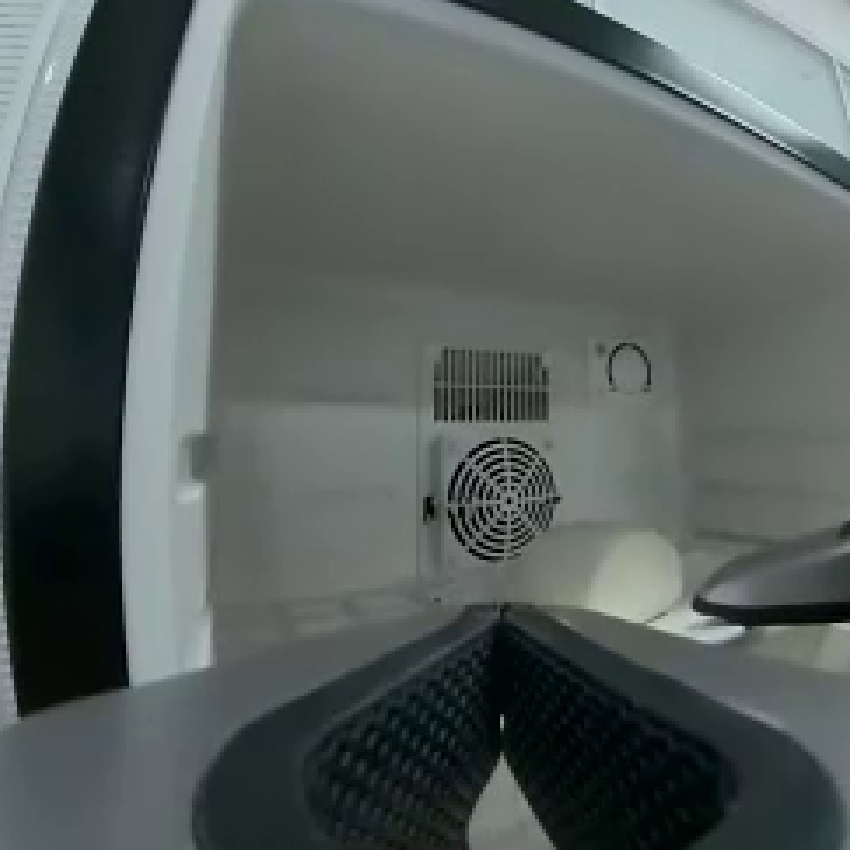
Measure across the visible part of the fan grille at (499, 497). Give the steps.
True size ≈ 7.9 cm
Edges: (457, 541), (543, 454)
Apparent size = sqrt((543 - 457)^2 + (541 - 454)^2) = 122 px
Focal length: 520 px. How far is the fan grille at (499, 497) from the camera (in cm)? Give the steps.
Depth = focal length * true size / apparent size = 520 * 7.9 / 122 = 33.7 cm
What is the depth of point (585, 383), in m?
0.38
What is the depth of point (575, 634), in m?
0.09
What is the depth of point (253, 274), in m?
0.26
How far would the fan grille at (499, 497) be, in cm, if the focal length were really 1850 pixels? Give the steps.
Depth = focal length * true size / apparent size = 1850 * 7.9 / 122 = 119.8 cm
